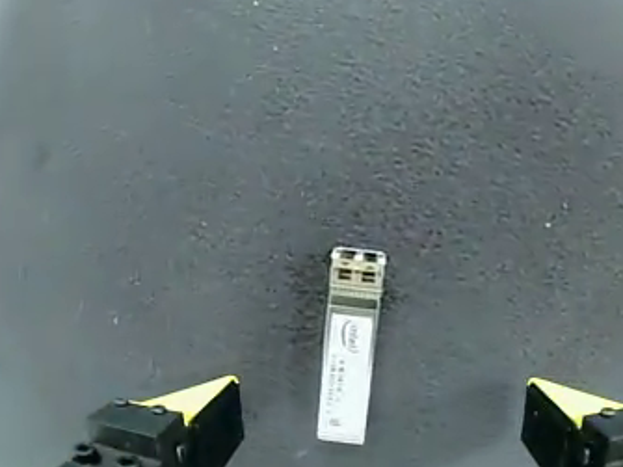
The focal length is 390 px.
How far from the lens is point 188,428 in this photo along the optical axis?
0.077 metres

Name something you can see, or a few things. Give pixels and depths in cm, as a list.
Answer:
- optical module (354, 369): 9.8 cm

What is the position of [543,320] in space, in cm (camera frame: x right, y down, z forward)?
(6.5, 2.5, 9.4)

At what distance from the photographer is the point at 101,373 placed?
0.114 meters

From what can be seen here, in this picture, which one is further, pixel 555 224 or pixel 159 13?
pixel 159 13

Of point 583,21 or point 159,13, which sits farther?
point 159,13

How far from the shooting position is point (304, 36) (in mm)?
109

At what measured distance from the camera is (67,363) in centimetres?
11.7

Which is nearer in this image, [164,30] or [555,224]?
[555,224]

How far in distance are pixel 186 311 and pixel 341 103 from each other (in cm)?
7.4

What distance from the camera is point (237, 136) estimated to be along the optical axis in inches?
4.34

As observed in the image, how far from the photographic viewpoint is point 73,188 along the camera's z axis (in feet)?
0.391

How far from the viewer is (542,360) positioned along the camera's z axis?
0.094 meters

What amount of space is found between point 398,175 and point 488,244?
3.1 cm

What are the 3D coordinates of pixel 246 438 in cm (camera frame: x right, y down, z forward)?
(-2.2, 6.1, 10.7)

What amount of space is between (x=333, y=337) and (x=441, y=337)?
29 mm

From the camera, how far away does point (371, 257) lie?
0.322 feet

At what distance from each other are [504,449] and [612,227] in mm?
76
